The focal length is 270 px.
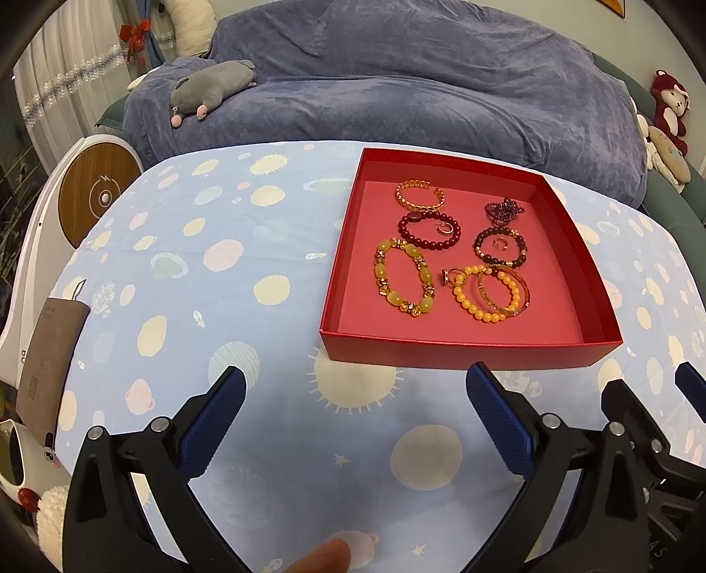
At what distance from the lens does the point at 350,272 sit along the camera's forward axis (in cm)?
24.5

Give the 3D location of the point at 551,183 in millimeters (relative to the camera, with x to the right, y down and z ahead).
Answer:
(339, -176, 349)

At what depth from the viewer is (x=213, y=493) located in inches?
5.29

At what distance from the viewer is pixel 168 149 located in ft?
2.573

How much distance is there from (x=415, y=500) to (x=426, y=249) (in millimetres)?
220

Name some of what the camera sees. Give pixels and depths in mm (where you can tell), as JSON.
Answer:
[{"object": "bare tablecloth", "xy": [199, 273], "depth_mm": 253}, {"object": "red tray", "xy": [468, 351], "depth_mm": 155}, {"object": "gold bangle", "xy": [419, 195]}, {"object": "orange bead bracelet", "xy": [488, 293]}, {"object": "brown pouch", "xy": [49, 357]}, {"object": "yellow bead bracelet", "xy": [404, 282]}]

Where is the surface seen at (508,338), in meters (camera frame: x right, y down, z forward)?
(0.130, 0.044, 0.199)

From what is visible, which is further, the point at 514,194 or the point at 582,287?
the point at 514,194

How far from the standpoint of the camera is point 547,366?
0.172 meters

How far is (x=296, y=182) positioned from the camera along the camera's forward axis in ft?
1.118

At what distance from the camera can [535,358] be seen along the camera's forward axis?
15.9 centimetres

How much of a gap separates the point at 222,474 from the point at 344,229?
211mm

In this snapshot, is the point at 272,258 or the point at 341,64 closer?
the point at 272,258

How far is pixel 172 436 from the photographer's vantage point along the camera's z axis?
54mm

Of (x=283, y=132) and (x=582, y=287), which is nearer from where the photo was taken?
(x=582, y=287)

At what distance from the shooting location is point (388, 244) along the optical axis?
0.256 metres

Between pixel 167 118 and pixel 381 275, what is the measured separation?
1.123 meters

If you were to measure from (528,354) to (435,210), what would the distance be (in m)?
0.192
